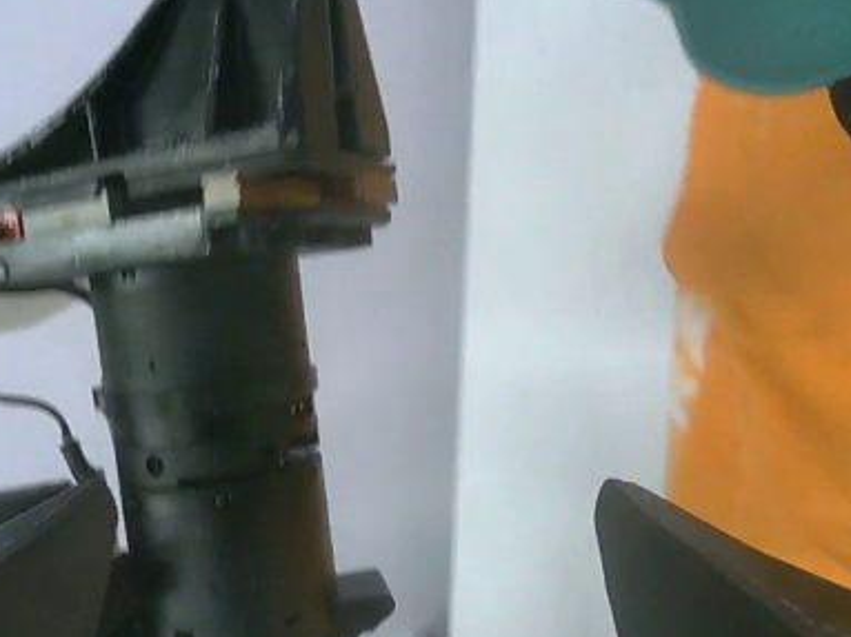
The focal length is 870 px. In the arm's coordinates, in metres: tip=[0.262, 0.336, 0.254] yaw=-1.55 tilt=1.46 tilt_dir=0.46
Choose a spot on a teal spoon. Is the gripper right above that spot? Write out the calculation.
Teal spoon: at (787, 3)
Where the gripper would land: right of the picture
Offset right in the picture ≈ 0.030 m (as if seen from straight overhead; perspective puts the point's pixel left of the landing spot)
Offset up in the picture ≈ 0.089 m
Picture right, in the arm's axes = (cos(yaw), sin(yaw)) = (cos(-1.55), sin(-1.55)) = (0.021, -1.000)
Picture up, in the arm's axes = (-sin(yaw), cos(yaw)) = (1.000, 0.021)
Move = offset right · picture right + offset up · picture up = 0.030 · (0.021, -1.000) + 0.089 · (1.000, 0.021) = (0.090, -0.028) m
Target = tip + move = (0.262, 0.336) + (0.090, -0.028) = (0.352, 0.308) m
Length of the move = √(0.090² + (-0.028)²) = 0.094 m
Lined up (within 0.02 m)? 0.094 ≥ 0.02, so no
